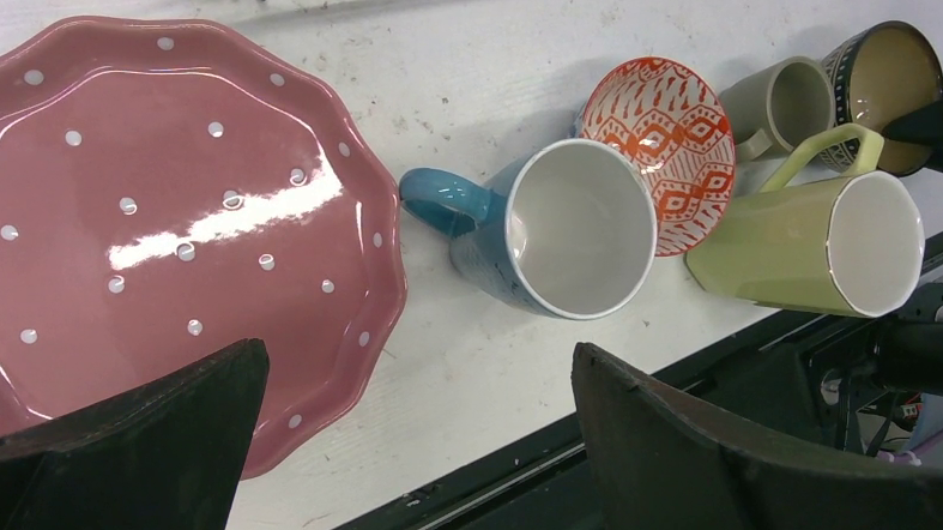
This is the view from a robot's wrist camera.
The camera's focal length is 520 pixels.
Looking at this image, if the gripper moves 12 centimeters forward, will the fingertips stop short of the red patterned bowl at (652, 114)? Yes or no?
Yes.
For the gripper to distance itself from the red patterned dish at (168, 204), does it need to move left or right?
right
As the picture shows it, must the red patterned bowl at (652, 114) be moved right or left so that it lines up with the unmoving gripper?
left
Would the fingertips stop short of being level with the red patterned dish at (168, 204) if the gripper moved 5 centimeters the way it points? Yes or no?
Yes.
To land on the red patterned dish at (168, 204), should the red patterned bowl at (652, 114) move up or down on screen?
down
